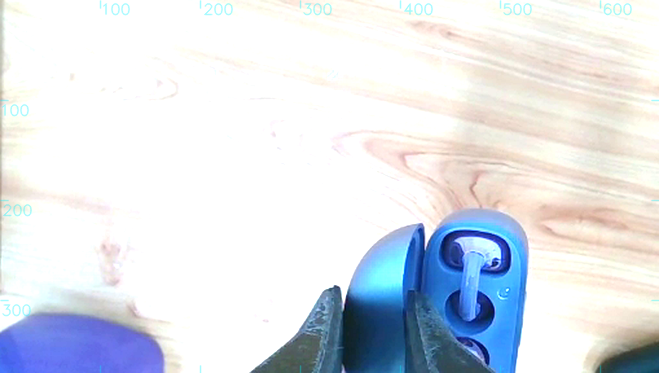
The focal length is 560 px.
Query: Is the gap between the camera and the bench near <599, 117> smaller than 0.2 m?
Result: no
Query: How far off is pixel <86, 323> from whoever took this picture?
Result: I'd say 0.319 m.
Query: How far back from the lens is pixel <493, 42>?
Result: Approximately 0.293 m.
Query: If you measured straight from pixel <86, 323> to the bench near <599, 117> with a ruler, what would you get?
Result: 0.303 m or so.
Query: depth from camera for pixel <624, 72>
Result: Roughly 0.288 m.
